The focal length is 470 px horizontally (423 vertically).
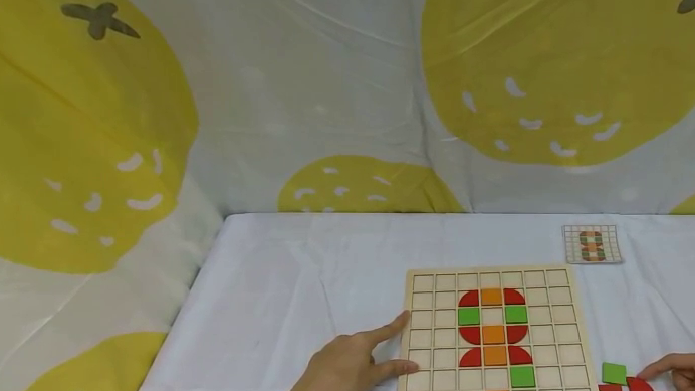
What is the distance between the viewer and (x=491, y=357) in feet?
1.677

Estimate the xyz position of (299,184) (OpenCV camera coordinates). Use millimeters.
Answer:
(-65, -16, 732)

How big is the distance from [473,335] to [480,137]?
273 mm

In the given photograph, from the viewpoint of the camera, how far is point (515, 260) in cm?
60.6

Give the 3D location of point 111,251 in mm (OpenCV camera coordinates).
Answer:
(-256, 74, 610)

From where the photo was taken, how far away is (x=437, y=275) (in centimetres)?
61.9

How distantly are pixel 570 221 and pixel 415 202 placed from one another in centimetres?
23.1

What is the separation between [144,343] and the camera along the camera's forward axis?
0.623 metres

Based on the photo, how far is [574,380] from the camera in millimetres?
467

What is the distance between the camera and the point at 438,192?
0.687 metres

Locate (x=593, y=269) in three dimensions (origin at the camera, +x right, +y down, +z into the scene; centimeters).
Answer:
(32.2, 10.6, 57.1)

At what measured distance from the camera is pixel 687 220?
59.0 cm

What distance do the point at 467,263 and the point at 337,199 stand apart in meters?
0.225

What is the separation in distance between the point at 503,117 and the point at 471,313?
26.9 centimetres

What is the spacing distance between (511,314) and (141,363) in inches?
17.49

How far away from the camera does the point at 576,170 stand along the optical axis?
594 millimetres

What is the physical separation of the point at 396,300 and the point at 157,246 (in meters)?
0.306

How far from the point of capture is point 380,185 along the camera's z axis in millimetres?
683
